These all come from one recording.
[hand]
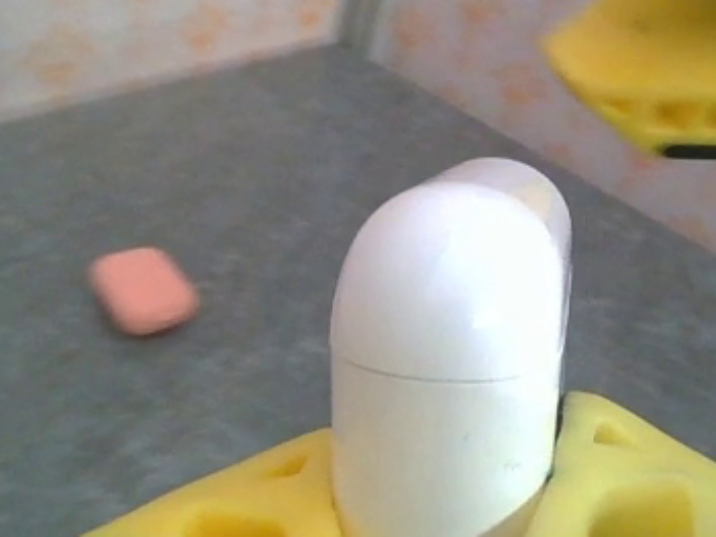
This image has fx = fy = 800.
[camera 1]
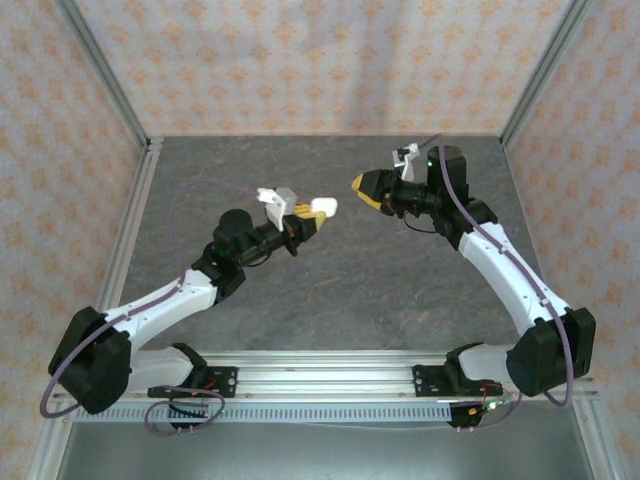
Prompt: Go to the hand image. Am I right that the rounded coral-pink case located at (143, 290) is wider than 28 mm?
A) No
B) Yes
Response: B) Yes

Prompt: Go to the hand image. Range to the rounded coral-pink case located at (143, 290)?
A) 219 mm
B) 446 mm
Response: B) 446 mm

